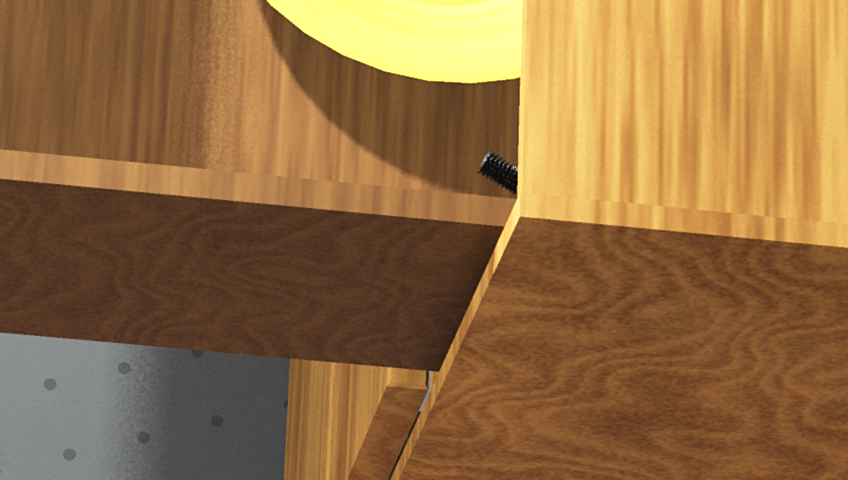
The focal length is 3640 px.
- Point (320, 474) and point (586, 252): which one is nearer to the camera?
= point (586, 252)
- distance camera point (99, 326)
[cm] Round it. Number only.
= 100
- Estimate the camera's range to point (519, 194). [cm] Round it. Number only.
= 90
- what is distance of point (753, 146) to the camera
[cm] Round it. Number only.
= 91
